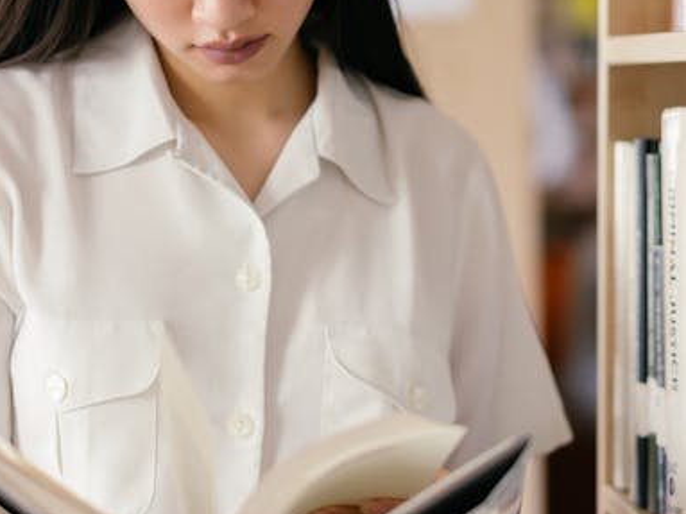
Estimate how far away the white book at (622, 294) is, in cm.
190.2
